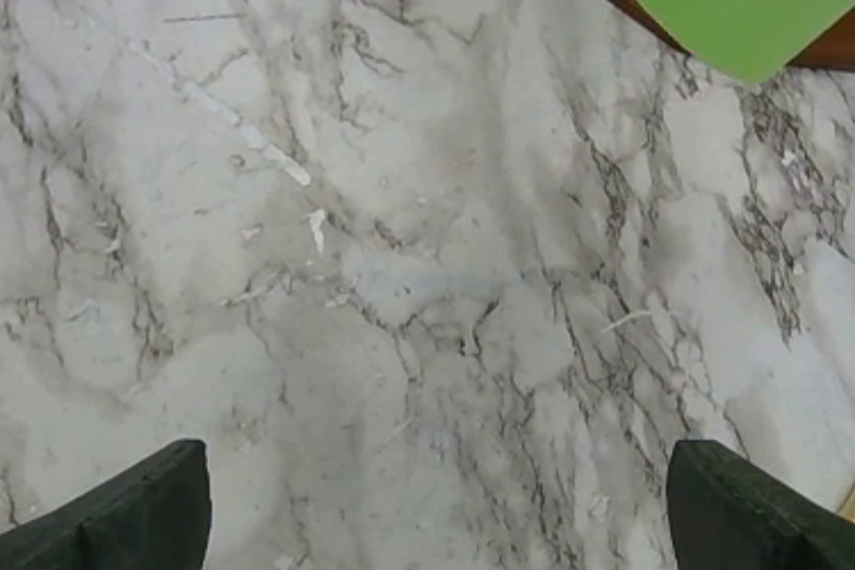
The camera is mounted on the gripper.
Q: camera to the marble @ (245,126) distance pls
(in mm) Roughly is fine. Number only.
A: 358
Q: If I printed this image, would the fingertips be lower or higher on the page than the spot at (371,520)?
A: higher
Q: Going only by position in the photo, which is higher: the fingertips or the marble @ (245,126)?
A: the marble @ (245,126)
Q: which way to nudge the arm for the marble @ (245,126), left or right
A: left
